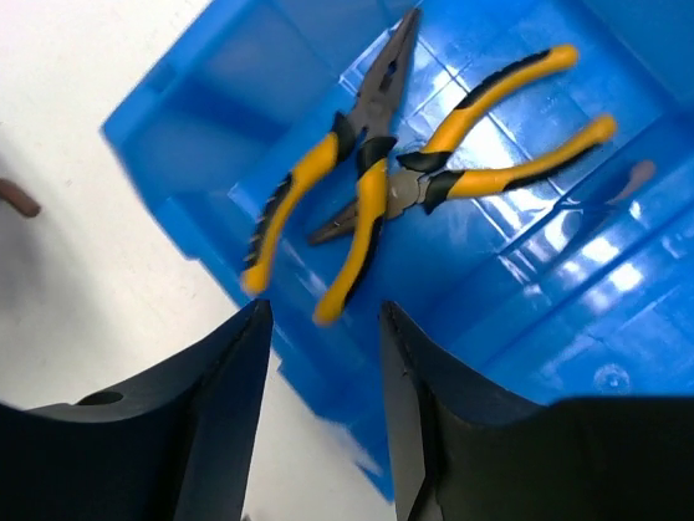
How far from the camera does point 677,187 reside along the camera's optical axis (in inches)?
5.49

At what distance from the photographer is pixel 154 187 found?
0.221 metres

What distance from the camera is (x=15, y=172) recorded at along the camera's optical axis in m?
0.320

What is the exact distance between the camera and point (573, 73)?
0.780ft

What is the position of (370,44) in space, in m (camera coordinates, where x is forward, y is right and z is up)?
(0.254, 0.012, 0.113)

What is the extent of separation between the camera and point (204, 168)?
0.786 ft

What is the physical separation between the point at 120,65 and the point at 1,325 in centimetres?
19.8

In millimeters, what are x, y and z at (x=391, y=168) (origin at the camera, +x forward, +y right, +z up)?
(250, 23, 47)

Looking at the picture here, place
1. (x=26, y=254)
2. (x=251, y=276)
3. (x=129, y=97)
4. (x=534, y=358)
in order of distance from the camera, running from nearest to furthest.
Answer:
(x=534, y=358), (x=129, y=97), (x=251, y=276), (x=26, y=254)

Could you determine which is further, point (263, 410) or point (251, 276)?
point (263, 410)

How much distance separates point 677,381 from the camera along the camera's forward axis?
24.3 centimetres

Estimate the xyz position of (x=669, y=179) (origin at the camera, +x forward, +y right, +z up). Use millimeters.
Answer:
(140, 94, 23)

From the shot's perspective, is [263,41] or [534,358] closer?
[534,358]

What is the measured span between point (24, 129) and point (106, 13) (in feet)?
0.310

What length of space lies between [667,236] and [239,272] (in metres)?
0.174

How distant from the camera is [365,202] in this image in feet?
0.784

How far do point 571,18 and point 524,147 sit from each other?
2.58 inches

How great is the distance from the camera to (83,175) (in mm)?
308

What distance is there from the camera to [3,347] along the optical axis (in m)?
0.337

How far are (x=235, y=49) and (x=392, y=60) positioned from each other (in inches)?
3.53

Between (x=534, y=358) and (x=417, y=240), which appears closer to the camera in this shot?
(x=534, y=358)

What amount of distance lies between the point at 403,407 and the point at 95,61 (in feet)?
0.998

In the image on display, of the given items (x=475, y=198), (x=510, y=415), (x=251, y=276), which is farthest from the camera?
(x=475, y=198)
